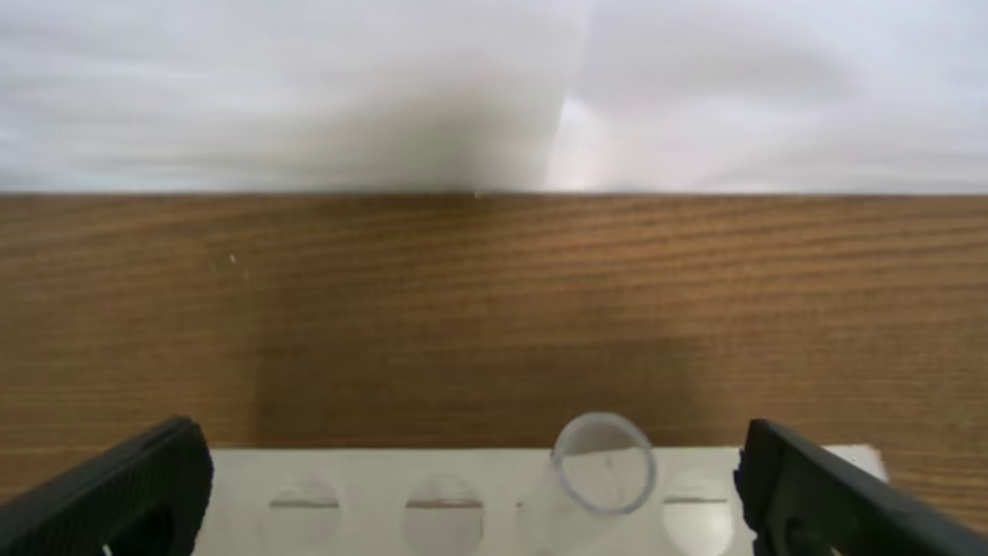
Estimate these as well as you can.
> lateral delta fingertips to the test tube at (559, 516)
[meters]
To be in line with the test tube at (559, 516), the fingertips should slide 0.018 m to the right.
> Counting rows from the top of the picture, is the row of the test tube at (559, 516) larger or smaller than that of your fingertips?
The row number is larger for the test tube at (559, 516).
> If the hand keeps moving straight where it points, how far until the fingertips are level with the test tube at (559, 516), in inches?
The axial distance from the jaws to the test tube at (559, 516) is 0.3 in.
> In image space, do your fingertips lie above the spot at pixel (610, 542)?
Yes.
